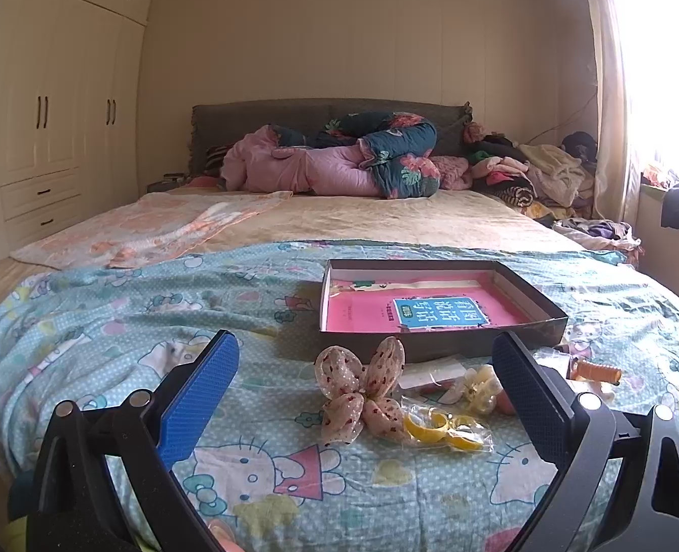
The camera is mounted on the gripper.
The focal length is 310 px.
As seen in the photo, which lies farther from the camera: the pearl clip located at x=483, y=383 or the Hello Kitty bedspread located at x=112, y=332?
The Hello Kitty bedspread
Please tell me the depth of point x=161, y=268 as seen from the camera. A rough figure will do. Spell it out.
Five hundred twenty-three millimetres
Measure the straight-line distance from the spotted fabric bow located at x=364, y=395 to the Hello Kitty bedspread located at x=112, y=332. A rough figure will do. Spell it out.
Three hundred twenty-seven millimetres
